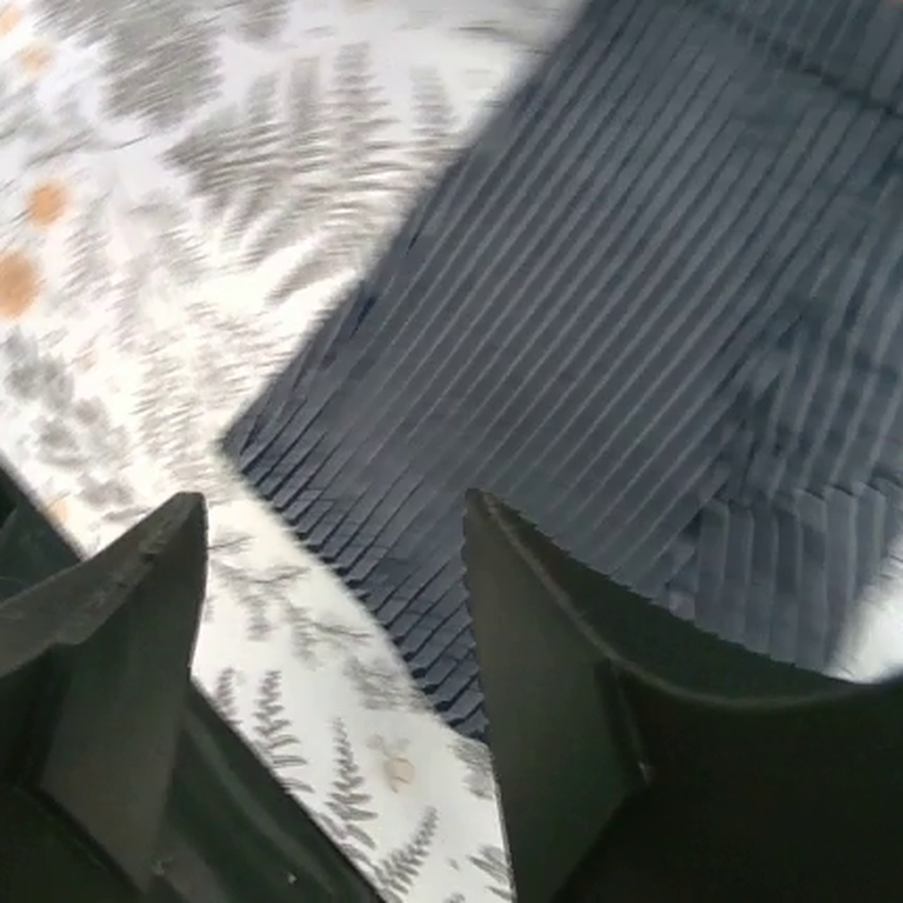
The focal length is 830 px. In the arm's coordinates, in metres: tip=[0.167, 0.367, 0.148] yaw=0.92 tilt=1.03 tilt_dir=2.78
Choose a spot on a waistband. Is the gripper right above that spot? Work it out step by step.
Waistband: pixel (830, 9)
Going straight down, the gripper lands at: (512, 500)
Offset right in the picture ~ 0.096 m
Offset up in the picture ~ 0.142 m
Picture right, in the arm's axes = (cos(yaw), sin(yaw)) = (cos(0.92), sin(0.92)) = (0.606, 0.796)
Picture up, in the arm's axes = (-sin(yaw), cos(yaw)) = (-0.796, 0.606)
Move = offset right * picture right + offset up * picture up = 0.096 * (0.606, 0.796) + 0.142 * (-0.796, 0.606) = (-0.055, 0.162) m
New position = tip + move = (0.167, 0.367) + (-0.055, 0.162) = (0.112, 0.529) m
Distance to move = sqrt((-0.055)**2 + 0.162**2) = 0.171 m
Lined up (within 0.02 m)? 0.171 >= 0.02, so no
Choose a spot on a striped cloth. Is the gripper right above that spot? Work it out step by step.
Striped cloth: pixel (693, 312)
Going straight down, the gripper lands at: (512, 500)
Offset right in the picture ~ 0.056 m
Offset up in the picture ~ 0.057 m
Picture right, in the arm's axes = (cos(yaw), sin(yaw)) = (cos(0.92), sin(0.92)) = (0.606, 0.796)
Picture up, in the arm's axes = (-sin(yaw), cos(yaw)) = (-0.796, 0.606)
Move = offset right * picture right + offset up * picture up = 0.056 * (0.606, 0.796) + 0.057 * (-0.796, 0.606) = (-0.011, 0.079) m
New position = tip + move = (0.167, 0.367) + (-0.011, 0.079) = (0.156, 0.446) m
Distance to move = sqrt((-0.011)**2 + 0.079**2) = 0.080 m
Lined up (within 0.02 m)? 0.080 >= 0.02, so no
